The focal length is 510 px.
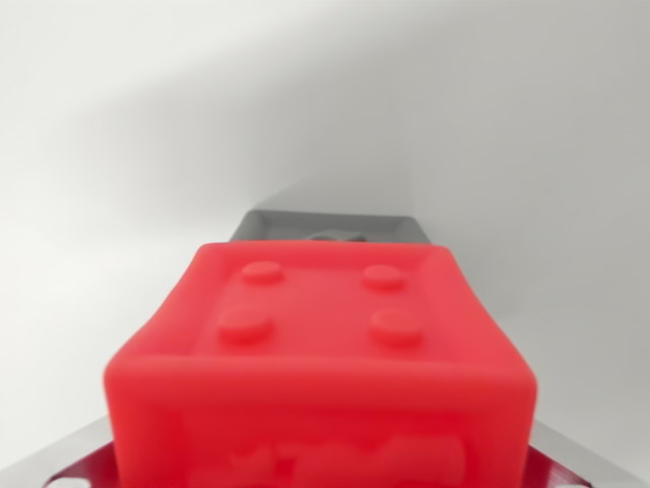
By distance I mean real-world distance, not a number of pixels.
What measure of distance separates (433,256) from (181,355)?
5.4 centimetres

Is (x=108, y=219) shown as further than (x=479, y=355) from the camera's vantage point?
Yes

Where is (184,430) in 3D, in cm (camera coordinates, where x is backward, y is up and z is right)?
(-6.7, -2.4, -1.9)

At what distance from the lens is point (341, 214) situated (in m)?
0.17

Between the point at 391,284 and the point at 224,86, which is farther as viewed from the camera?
the point at 224,86

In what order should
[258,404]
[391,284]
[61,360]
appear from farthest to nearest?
[61,360] → [391,284] → [258,404]

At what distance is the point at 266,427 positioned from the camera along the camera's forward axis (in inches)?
2.63

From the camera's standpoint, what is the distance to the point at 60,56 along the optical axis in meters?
0.15

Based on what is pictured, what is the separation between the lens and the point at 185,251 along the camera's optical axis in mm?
173

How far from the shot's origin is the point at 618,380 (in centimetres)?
18.7

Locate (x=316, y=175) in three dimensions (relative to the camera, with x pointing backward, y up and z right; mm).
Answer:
(-165, 23, -5)

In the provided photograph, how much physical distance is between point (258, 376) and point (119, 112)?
0.408 feet

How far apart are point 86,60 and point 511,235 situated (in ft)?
0.47

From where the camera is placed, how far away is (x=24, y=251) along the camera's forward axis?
17.3 centimetres

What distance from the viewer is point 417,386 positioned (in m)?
0.07

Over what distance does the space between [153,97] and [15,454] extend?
0.15m

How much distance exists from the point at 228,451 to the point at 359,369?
2.1cm

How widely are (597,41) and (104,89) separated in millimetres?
149

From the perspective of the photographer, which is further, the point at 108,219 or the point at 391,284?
the point at 108,219

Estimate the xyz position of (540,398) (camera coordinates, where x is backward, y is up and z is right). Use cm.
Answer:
(-18.9, -5.6, 7.6)

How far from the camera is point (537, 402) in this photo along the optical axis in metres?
0.19

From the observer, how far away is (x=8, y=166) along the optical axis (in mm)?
165

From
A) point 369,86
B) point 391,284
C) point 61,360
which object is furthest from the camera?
point 61,360
